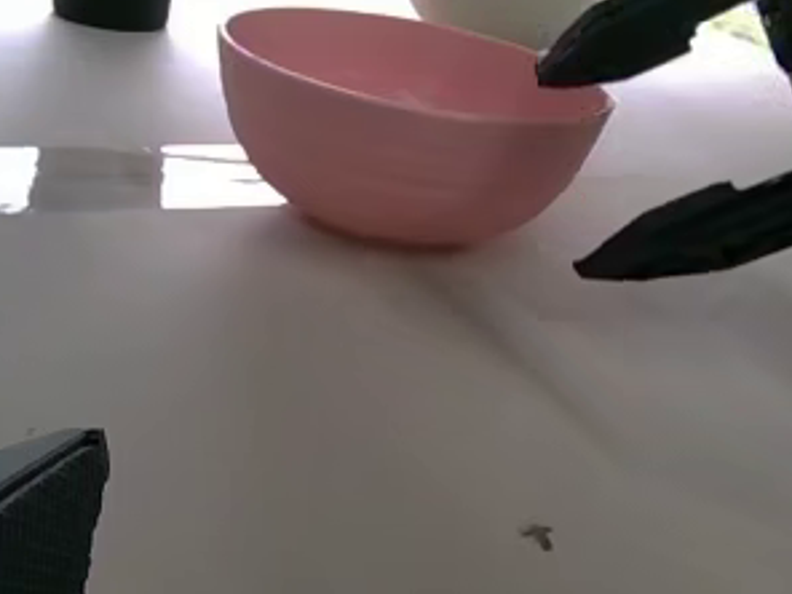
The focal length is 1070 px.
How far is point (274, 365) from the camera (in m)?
0.259
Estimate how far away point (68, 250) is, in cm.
29.7
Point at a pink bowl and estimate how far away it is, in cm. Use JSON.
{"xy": [400, 129], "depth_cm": 28.3}
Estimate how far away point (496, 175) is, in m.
0.296
